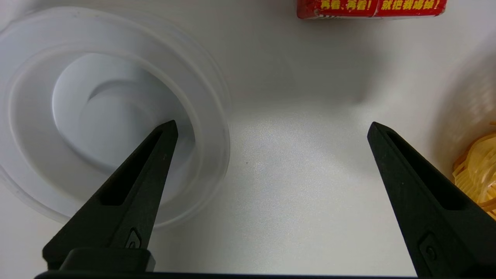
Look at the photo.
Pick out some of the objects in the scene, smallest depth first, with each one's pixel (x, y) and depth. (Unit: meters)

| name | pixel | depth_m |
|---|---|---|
| translucent plastic cup | [81, 88] | 0.131 |
| yellow mesh shuttlecock | [474, 173] | 0.141 |

